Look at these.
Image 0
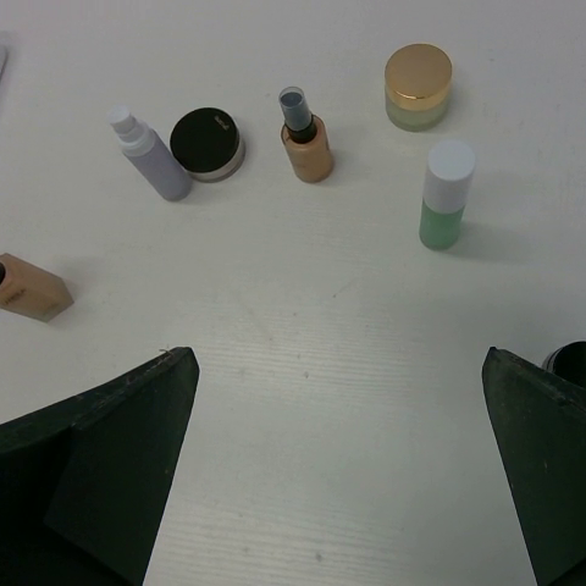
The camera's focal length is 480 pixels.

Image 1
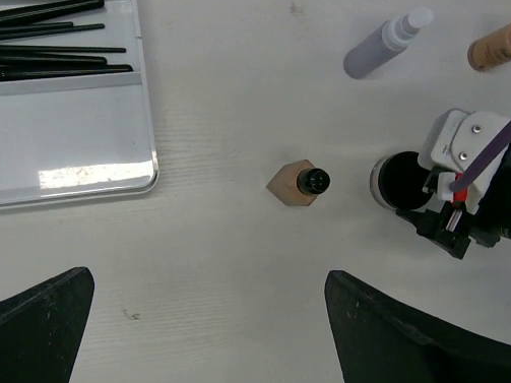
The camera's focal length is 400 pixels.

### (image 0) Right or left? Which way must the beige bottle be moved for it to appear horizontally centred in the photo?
right

